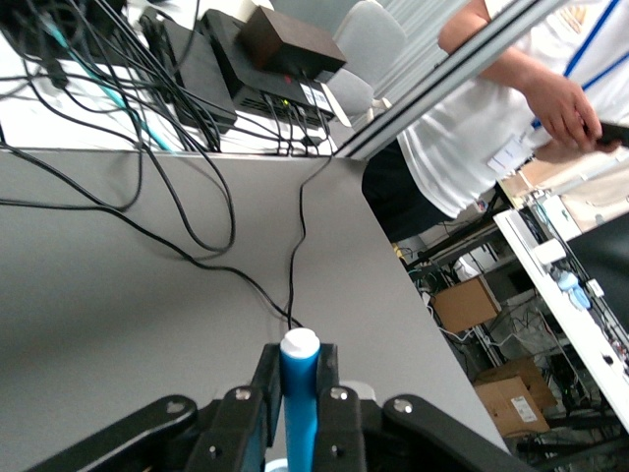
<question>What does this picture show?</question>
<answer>A black gripper holds a blue cylindrical object with a white end in front of a grey surface, with tangled cables, black boxes and a person in a white shirt in the background.</answer>
<question>what is distance of the spot at [345, 94] to the camera</question>
<answer>1.593 m.</answer>
<question>Which one is less deep in the scene, the spot at [24, 448] or the spot at [307, 54]?</question>
<answer>The spot at [24, 448].</answer>
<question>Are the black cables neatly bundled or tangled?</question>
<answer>Tangled and loose</answer>
<question>Quick one: the blue marker at [298, 393] or the spot at [395, 307], which is farther out from the camera?</question>
<answer>The spot at [395, 307].</answer>
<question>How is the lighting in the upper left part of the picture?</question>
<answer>Bright, with washed-out white areas</answer>
